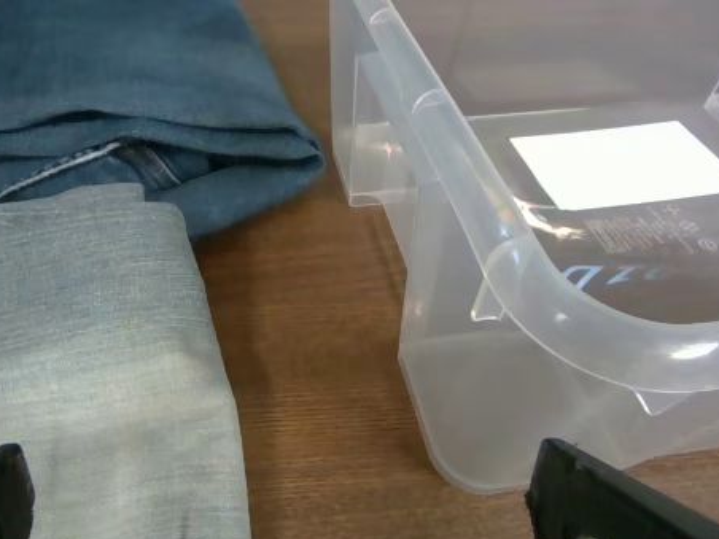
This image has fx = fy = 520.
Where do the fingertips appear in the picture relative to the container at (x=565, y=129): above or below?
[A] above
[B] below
[B] below

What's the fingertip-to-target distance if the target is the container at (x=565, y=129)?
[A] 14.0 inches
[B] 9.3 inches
[A] 14.0 inches

